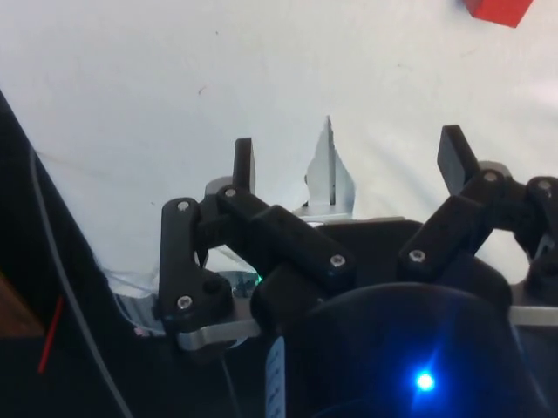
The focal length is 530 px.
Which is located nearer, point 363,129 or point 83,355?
point 363,129

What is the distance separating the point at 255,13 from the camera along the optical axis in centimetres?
54.5

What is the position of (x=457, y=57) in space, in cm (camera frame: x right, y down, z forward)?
(19.3, -17.6, 58.6)

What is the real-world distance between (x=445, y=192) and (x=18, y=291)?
0.882m

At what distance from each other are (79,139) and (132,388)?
59.8 cm

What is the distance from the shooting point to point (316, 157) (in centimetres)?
69.3

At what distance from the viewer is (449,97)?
62.4cm

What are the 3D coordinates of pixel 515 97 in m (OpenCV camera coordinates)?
(0.274, -0.142, 0.625)

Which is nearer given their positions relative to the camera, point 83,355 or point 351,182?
point 351,182

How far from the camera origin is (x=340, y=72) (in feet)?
1.960

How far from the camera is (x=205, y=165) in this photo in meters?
0.702

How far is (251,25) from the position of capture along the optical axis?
554 millimetres

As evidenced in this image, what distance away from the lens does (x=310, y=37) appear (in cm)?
56.4

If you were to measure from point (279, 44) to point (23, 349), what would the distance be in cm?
89.4

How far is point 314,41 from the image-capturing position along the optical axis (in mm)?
569

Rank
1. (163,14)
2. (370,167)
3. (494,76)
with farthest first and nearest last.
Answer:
(370,167) > (494,76) > (163,14)

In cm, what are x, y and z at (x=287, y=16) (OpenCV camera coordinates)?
(0.7, -20.7, 54.7)

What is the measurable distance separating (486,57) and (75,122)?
1.582ft

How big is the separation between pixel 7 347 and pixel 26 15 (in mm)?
814

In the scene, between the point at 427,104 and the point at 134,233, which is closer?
the point at 427,104

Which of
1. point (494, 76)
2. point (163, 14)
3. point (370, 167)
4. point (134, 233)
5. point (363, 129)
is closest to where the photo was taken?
point (163, 14)

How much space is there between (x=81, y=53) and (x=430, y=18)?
0.371 m

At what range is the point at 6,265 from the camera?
1.147m
